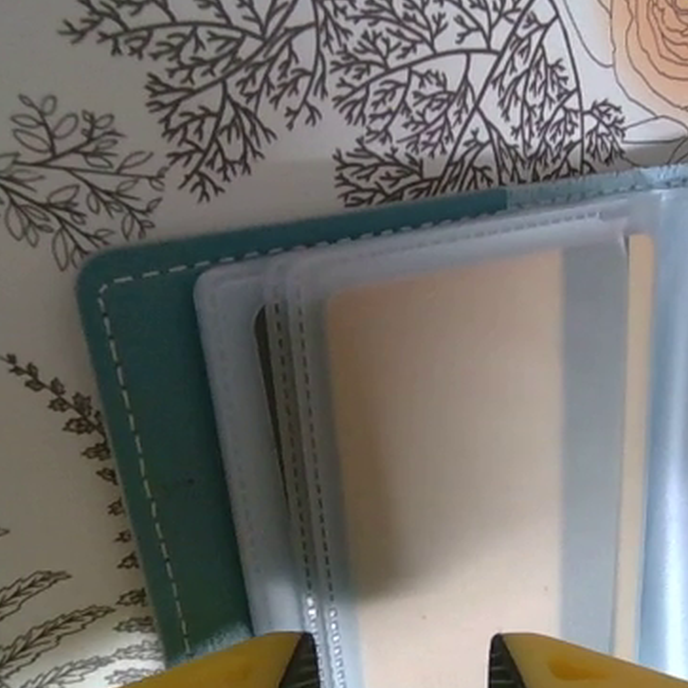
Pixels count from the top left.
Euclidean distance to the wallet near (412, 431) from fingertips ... 30 mm
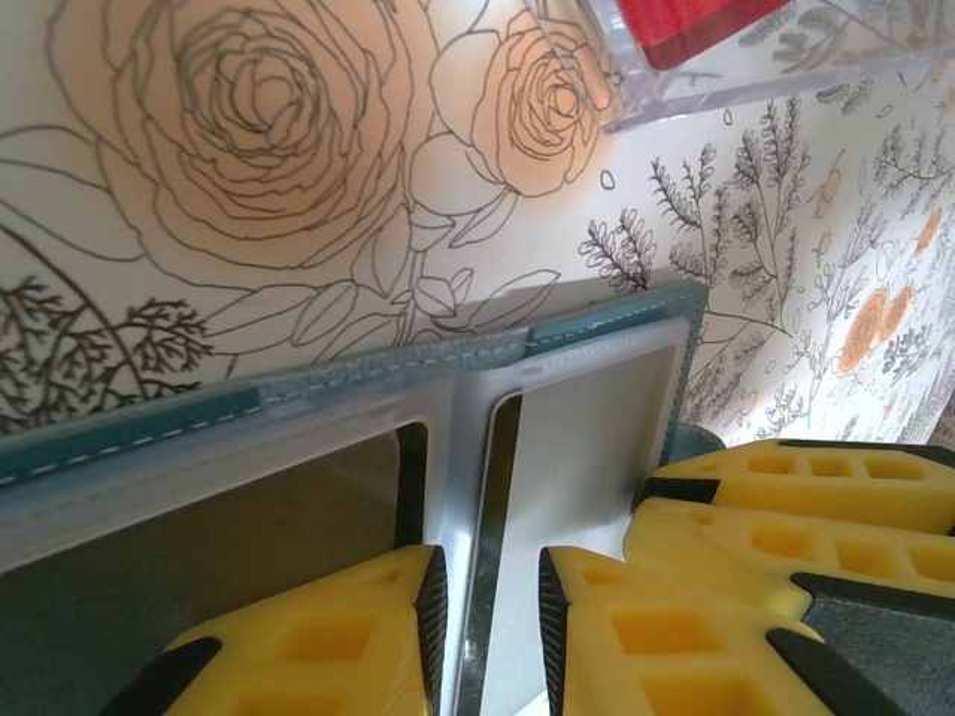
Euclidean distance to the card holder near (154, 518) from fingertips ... 51 mm
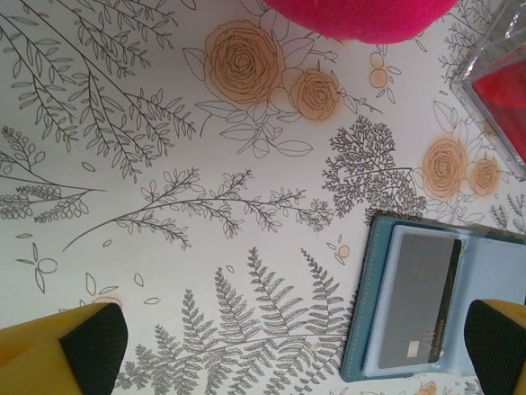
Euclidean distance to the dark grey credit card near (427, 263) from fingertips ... 155 mm
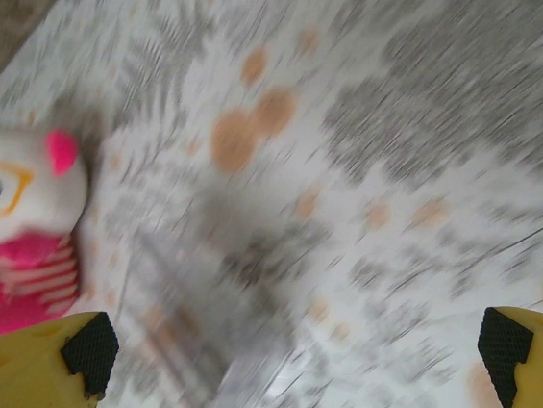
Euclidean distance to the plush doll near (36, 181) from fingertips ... 319 mm
